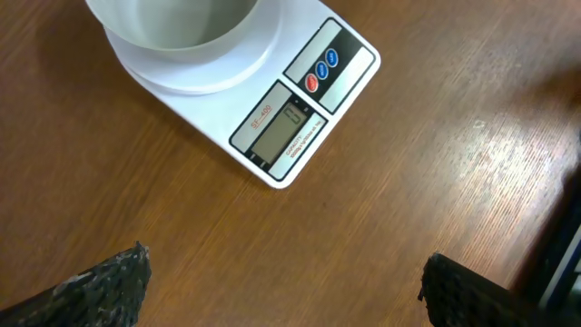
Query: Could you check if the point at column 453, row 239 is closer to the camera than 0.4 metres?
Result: yes
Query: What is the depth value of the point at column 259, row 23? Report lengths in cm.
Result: About 23.3 centimetres from the camera.
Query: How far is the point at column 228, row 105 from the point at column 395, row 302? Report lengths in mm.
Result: About 220 millimetres, straight-line.
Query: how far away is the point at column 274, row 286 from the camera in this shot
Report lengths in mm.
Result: Estimated at 251 millimetres.
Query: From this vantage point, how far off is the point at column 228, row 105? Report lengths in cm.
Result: About 24.1 centimetres from the camera.
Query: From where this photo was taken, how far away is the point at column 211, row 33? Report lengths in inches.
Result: 8.9 inches.
